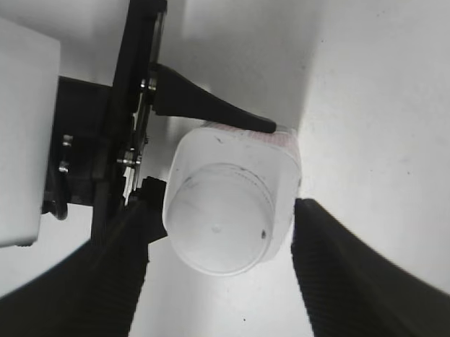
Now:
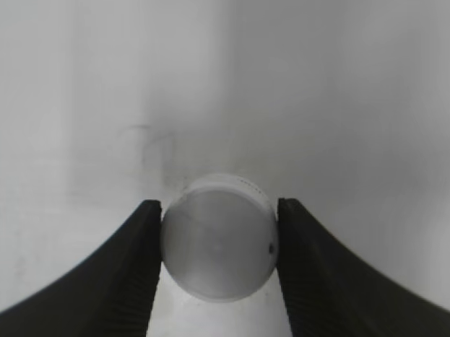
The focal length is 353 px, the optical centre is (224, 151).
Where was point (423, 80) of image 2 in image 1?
out of view
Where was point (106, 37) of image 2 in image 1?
out of view
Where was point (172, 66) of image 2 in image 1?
out of view
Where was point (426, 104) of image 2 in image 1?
out of view
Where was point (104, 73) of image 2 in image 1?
out of view
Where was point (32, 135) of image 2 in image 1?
out of view
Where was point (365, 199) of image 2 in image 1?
out of view
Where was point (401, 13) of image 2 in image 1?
out of view
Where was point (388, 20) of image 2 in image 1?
out of view
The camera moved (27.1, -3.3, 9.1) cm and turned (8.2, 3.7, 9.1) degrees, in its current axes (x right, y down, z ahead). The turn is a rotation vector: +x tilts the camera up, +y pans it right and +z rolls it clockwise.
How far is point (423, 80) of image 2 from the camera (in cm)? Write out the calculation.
Same point in image 1: out of view, so can't triangulate
Depth by eye ≈ 12.1 cm
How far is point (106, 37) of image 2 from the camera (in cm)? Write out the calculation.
Same point in image 1: out of view, so can't triangulate
Depth by eye ≈ 12.5 cm
